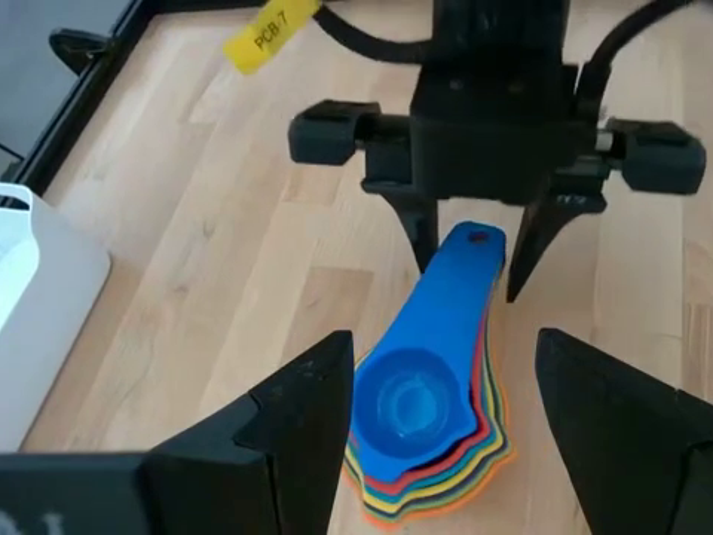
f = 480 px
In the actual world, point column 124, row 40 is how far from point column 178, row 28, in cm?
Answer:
6
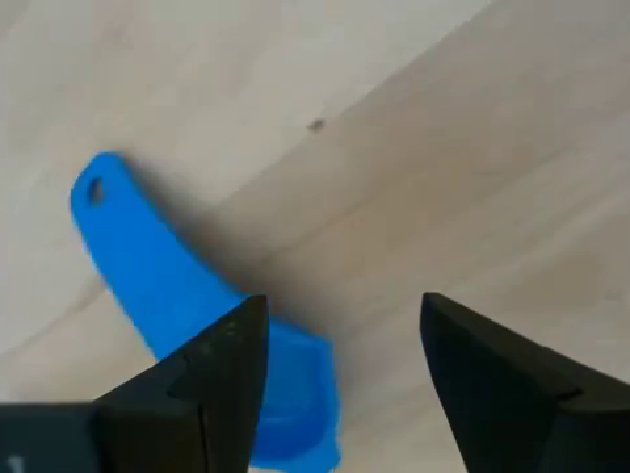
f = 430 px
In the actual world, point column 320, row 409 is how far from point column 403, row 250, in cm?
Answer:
6
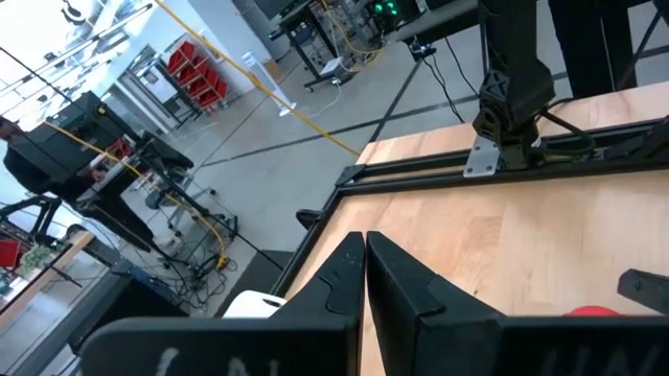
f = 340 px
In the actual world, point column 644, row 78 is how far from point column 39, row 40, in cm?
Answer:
625
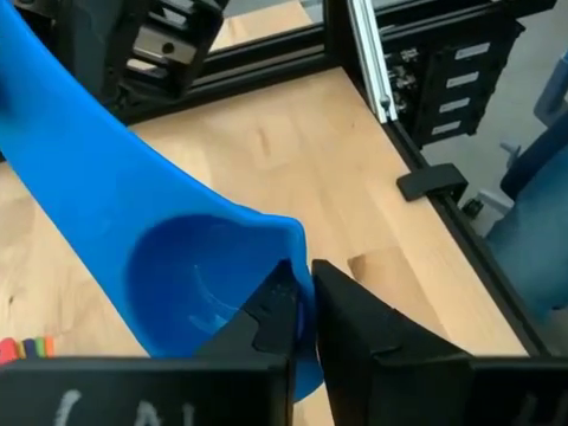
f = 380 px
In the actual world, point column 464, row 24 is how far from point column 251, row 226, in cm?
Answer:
50
